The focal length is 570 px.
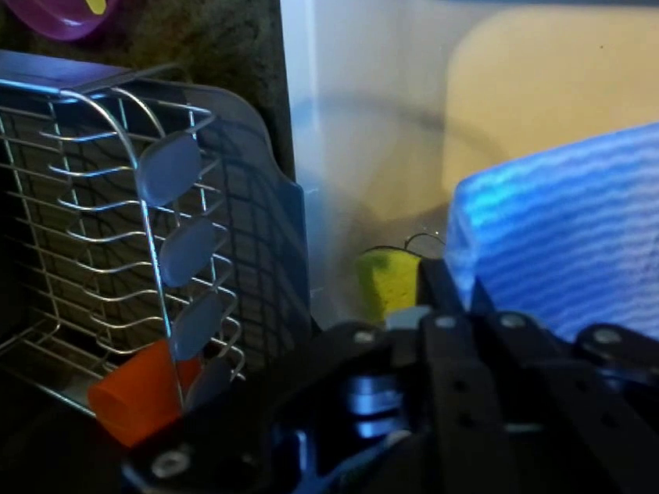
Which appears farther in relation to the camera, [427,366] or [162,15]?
[162,15]

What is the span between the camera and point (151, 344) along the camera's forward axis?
542 mm

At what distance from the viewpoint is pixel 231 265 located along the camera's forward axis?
1.497 feet

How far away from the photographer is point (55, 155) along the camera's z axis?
54.1 cm

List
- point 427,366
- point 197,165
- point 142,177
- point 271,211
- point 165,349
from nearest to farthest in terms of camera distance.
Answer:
1. point 427,366
2. point 142,177
3. point 197,165
4. point 271,211
5. point 165,349

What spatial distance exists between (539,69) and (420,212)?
0.625 ft

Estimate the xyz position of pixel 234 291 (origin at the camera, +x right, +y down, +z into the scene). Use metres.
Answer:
(-0.079, 0.037, 0.480)

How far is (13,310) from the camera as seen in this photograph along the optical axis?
65.9 cm

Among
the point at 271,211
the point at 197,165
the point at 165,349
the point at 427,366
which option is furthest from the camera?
the point at 165,349

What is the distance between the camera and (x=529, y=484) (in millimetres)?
84

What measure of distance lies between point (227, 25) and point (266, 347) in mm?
278

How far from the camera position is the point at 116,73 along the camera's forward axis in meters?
0.426

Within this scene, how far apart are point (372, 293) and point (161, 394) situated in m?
0.208

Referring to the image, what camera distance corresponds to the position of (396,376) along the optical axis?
12.2 cm

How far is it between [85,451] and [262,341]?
19.9 cm

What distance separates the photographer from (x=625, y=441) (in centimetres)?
8.3

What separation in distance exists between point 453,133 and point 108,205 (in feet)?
1.150

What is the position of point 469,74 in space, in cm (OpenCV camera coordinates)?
(14.0, -17.3, 57.0)

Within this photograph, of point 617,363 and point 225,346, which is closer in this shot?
point 617,363

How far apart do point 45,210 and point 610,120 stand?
56.2 cm

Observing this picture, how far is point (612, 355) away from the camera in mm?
114

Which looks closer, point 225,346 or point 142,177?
point 142,177

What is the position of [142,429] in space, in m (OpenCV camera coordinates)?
(-0.159, 0.155, 0.492)
